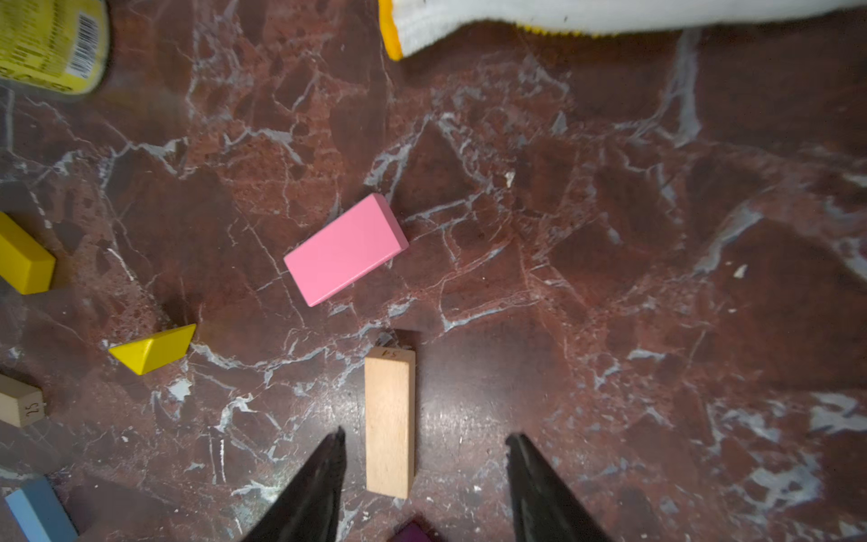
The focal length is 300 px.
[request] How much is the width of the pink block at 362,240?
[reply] 2.9 centimetres
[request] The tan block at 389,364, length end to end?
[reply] 7.7 centimetres
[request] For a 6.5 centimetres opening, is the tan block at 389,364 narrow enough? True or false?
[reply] True
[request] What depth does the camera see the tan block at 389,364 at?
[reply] 15.8 centimetres
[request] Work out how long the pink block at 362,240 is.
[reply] 6.3 centimetres
